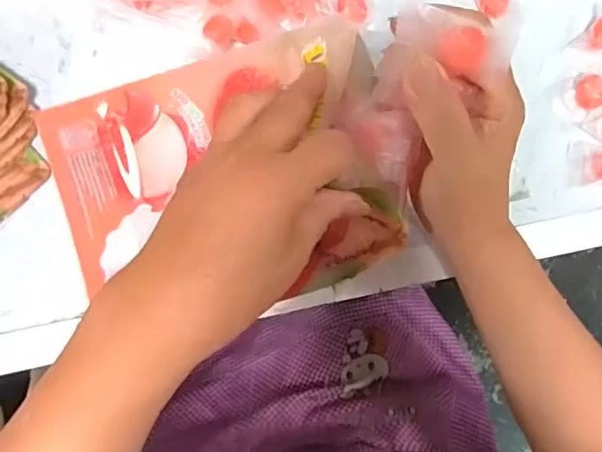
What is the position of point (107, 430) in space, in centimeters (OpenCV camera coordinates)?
(-8.1, 8.6, 25.0)

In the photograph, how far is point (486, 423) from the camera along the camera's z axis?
42.3 cm

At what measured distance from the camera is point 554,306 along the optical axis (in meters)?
0.30

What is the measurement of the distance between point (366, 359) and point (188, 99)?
22.7 cm

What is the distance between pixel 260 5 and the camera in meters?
0.36

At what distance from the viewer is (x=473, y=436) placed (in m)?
0.42

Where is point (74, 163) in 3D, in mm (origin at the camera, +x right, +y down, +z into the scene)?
(-141, -41, 366)

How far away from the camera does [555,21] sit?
36.9 cm

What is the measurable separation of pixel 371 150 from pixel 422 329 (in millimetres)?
225

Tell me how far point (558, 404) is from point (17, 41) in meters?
0.42

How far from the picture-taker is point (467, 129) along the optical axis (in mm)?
248

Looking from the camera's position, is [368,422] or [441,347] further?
[441,347]

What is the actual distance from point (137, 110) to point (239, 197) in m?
0.14

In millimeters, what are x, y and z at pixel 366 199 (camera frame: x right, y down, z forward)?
(36, -15, 293)

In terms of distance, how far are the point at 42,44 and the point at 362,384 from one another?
328 millimetres

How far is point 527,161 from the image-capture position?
36.1 centimetres

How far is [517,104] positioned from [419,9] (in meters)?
0.07

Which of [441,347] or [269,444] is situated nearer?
[269,444]

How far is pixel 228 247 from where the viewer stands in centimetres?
23.8

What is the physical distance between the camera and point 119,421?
24.9 centimetres
